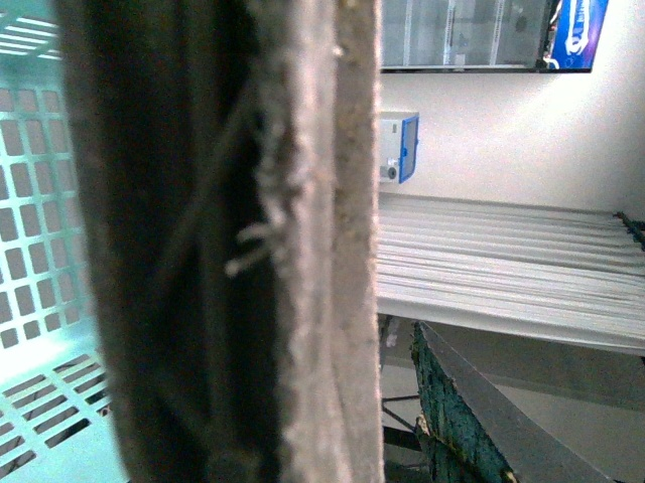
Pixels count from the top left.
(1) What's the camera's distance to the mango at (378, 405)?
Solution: not found
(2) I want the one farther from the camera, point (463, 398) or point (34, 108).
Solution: point (34, 108)
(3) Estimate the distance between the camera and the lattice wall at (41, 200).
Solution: 27.1 cm
